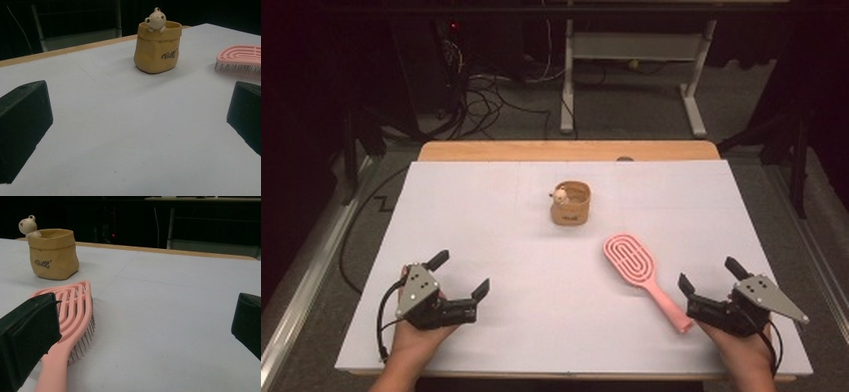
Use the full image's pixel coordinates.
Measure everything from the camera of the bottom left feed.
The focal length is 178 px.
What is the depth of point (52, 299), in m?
0.081
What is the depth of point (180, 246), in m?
1.671
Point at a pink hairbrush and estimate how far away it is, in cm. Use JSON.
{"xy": [73, 318], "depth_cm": 17.7}
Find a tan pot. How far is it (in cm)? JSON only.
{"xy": [52, 253], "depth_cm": 29.1}
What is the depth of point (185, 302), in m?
0.251
